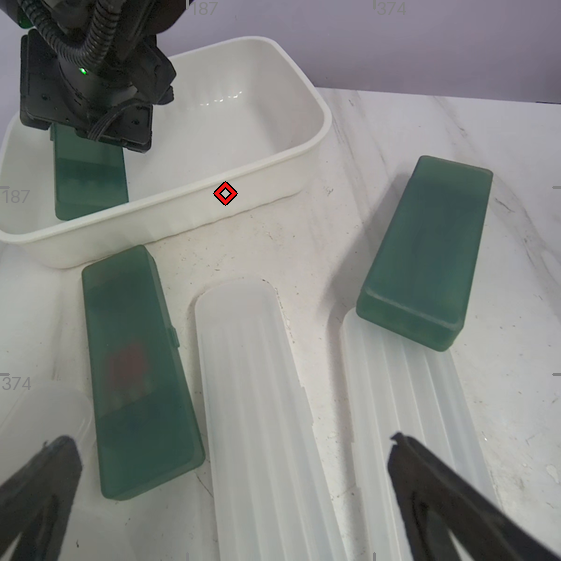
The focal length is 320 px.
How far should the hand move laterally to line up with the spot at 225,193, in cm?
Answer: Left: 1.5 cm.
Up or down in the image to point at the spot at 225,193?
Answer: Up.
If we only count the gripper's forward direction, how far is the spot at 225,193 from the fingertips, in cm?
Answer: 25.3 cm.
